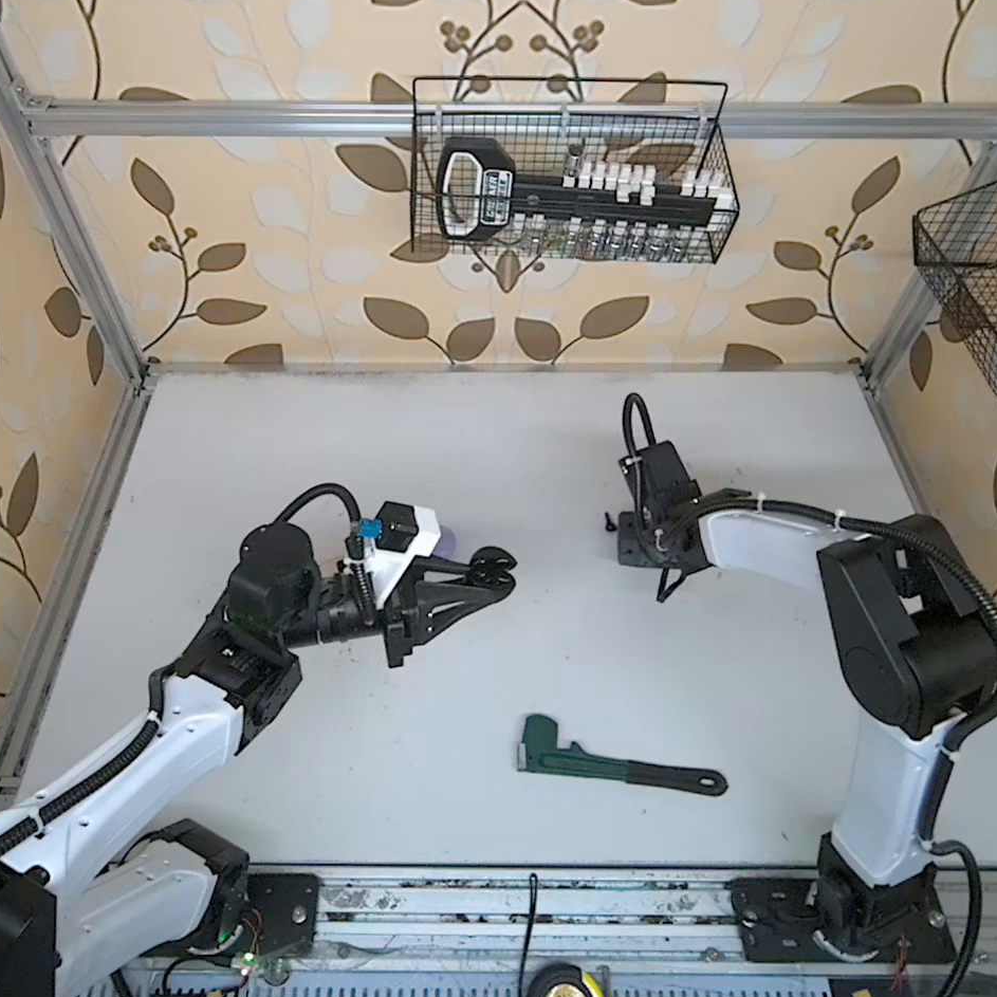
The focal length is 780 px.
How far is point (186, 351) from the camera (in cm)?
124.9
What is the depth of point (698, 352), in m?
1.23
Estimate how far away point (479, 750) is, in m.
0.85
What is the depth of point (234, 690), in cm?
58.5
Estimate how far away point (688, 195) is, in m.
0.84
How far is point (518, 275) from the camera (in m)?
1.13
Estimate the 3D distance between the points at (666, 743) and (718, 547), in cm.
27.0
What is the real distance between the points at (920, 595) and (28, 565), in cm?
97.2
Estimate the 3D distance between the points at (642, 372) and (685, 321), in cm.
10.0
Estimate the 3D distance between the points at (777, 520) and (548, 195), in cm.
42.6
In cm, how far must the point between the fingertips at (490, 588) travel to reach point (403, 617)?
9.8
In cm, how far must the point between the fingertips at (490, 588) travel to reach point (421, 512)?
12.2
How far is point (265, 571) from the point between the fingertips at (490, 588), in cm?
21.1
